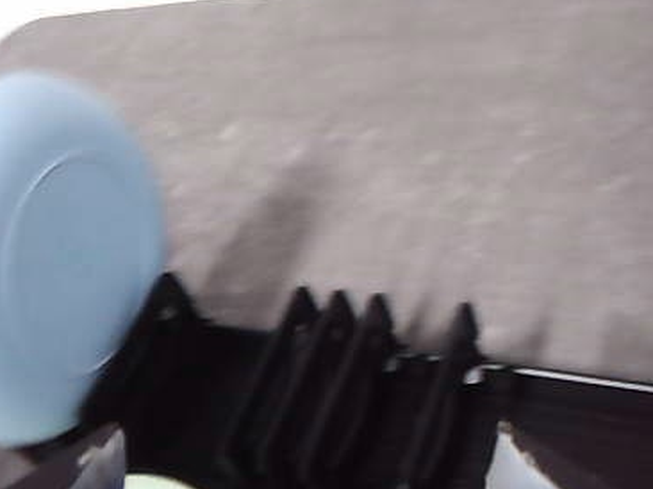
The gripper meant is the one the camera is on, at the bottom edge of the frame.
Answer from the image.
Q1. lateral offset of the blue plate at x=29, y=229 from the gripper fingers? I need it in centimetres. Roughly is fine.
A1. left by 14

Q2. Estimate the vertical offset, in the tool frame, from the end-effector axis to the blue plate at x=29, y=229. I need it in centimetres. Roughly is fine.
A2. down by 4

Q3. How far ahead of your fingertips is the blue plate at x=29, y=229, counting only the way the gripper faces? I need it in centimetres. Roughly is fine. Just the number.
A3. 27

